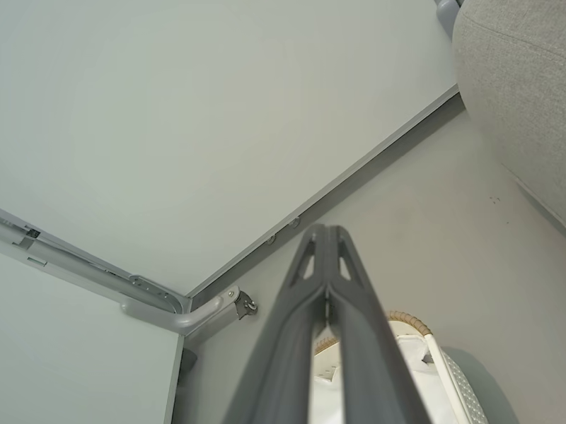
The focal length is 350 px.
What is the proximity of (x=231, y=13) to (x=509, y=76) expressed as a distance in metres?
0.501

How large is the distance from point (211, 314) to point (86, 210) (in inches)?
15.80

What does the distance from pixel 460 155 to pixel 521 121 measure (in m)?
0.435

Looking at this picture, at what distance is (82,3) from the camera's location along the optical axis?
61.2 cm

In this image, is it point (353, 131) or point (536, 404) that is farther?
point (353, 131)

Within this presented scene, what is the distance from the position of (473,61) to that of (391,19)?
34.7cm

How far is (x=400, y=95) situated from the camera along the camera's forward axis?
28.86 inches

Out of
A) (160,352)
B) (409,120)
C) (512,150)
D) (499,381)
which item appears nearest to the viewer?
(512,150)

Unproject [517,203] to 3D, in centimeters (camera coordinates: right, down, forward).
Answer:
(39.7, -1.7, 54.9)

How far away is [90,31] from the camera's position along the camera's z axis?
2.101 ft

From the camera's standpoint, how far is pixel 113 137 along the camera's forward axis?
2.531 feet

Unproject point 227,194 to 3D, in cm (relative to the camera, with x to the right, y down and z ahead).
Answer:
(-13.3, -4.3, 87.2)

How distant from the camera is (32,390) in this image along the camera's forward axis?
0.654 meters

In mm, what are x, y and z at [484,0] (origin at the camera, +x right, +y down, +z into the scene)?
(207, -218, 342)

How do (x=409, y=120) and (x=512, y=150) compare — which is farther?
(x=409, y=120)

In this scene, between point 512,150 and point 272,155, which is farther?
point 272,155

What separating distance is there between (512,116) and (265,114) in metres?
0.516

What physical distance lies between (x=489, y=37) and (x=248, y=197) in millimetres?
636

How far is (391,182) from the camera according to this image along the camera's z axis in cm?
82.0

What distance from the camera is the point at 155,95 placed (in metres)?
0.720

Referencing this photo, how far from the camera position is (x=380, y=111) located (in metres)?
0.754

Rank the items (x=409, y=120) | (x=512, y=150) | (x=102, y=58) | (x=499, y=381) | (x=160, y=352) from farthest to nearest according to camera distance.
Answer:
(x=160, y=352), (x=409, y=120), (x=102, y=58), (x=499, y=381), (x=512, y=150)

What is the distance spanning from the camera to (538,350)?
412 millimetres
